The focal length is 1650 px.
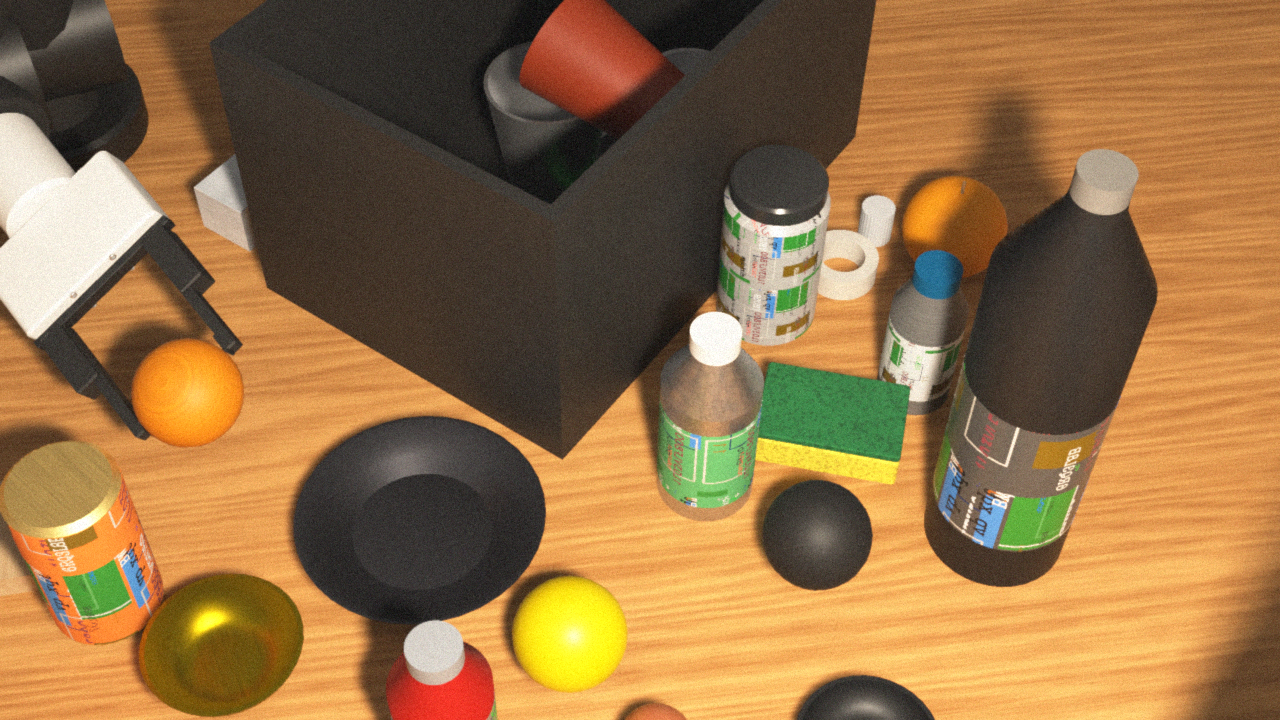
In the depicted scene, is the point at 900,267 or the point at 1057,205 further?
the point at 900,267

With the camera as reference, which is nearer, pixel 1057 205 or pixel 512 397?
pixel 1057 205

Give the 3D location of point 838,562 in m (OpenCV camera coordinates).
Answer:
(0.117, 0.119, 0.971)

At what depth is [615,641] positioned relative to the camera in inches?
36.77

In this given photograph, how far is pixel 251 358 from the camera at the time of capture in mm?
1126

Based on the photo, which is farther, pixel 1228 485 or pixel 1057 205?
pixel 1228 485

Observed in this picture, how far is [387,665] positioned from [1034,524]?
38.9cm

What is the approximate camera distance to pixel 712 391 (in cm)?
96.0

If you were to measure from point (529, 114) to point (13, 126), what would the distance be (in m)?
0.366

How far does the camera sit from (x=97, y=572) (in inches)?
36.40

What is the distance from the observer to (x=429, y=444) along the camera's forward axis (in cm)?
106.5

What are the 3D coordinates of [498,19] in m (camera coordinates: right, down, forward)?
(-0.107, -0.257, 1.245)

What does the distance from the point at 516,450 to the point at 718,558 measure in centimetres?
14.6

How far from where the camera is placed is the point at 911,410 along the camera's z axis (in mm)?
1099

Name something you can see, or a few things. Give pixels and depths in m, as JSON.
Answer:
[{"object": "can", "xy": [82, 541], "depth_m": 0.900}, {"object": "bottle", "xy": [926, 331], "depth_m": 1.039}]

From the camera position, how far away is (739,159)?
1.066 m

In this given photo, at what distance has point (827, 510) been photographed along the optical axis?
3.189 feet

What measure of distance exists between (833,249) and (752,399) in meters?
0.249
